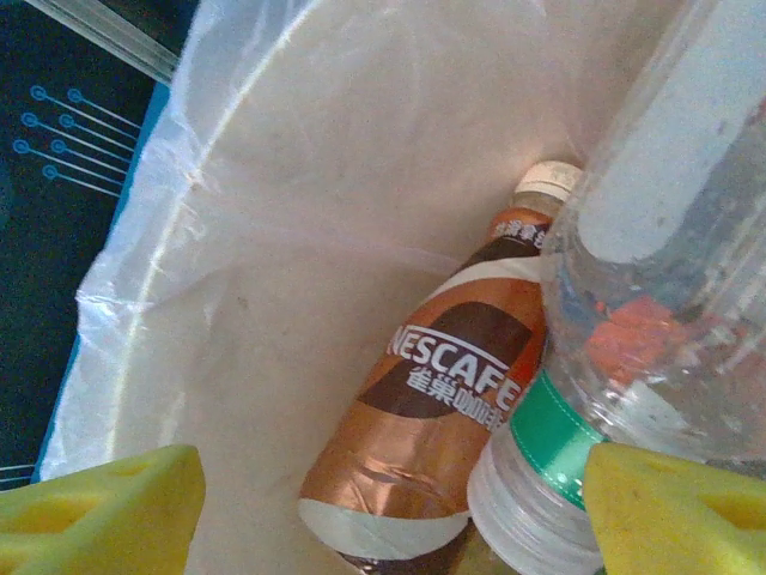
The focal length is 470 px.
### Moving your eyes downward from the top of the picture, which do you hit first: the brown Nescafe bottle at x=384, y=502 or the thin plastic liner at x=339, y=146?
[A] the thin plastic liner
[B] the brown Nescafe bottle
[A]

### In pixel coordinates where y counts downward from the top row, which of the brown Nescafe bottle at x=384, y=502 or the thin plastic liner at x=339, y=146 has the smaller y value?
[A] the brown Nescafe bottle
[B] the thin plastic liner
[B]

